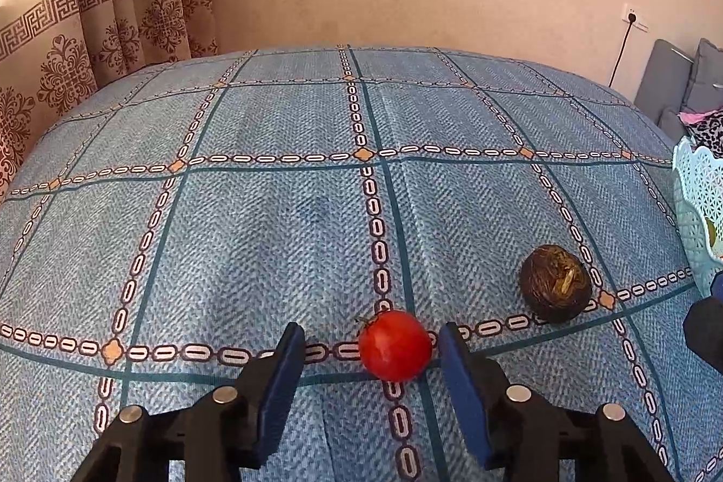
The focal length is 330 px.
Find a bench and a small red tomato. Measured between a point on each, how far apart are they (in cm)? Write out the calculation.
Bench: at (276, 229), depth ≈ 16.7 cm
Small red tomato: at (396, 345), depth ≈ 11.2 cm
Offset in the image plane ≈ 7.2 cm
Depth offset = 16.7 - 11.2 = 5.5 cm
Distance = sqrt(offset in the image plane^2 + depth offset^2) = sqrt(7.2^2 + 5.5^2) = 9.1 cm
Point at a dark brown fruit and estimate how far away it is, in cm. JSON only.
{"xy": [555, 283], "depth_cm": 13.2}
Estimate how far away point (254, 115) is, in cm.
23.4
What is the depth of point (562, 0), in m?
0.771
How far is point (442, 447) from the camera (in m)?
0.106
